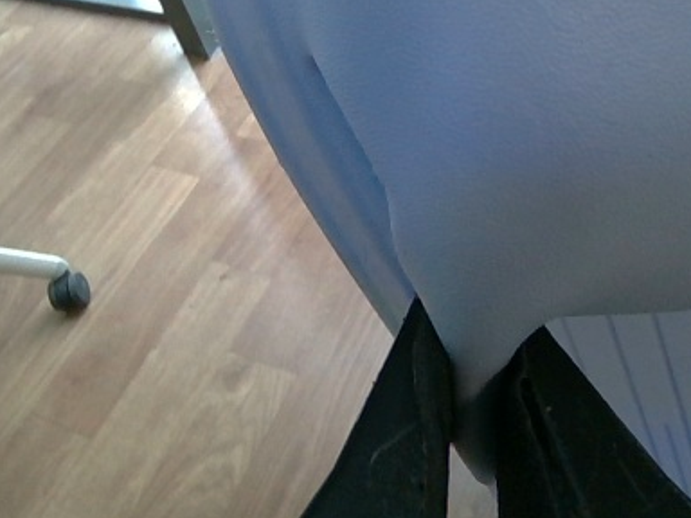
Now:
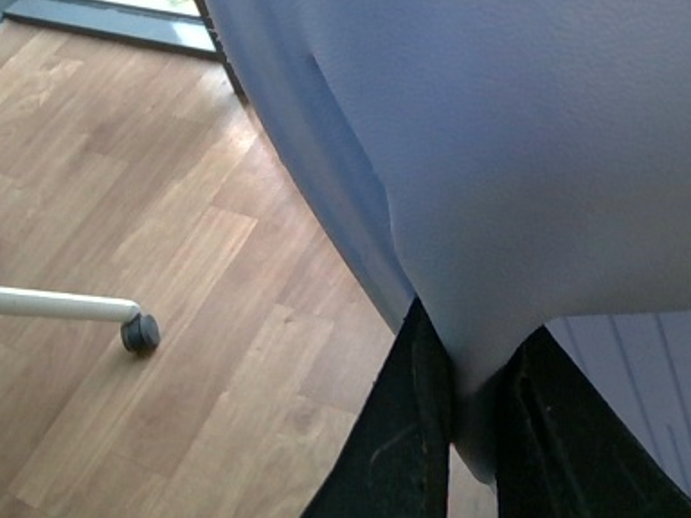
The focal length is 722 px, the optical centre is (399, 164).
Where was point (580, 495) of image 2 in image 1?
on the gripper
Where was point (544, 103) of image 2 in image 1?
moved
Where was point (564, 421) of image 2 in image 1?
on the gripper
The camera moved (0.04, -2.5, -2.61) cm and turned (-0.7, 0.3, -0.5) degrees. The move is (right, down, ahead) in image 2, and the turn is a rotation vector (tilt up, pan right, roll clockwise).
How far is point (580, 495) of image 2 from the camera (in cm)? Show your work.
In image 1: it moves with the camera, so can't triangulate
Depth by eye ≈ 6.4 cm
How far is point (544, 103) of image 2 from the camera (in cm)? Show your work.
In image 1: it moved, so can't triangulate
Depth by eye ≈ 7.4 cm
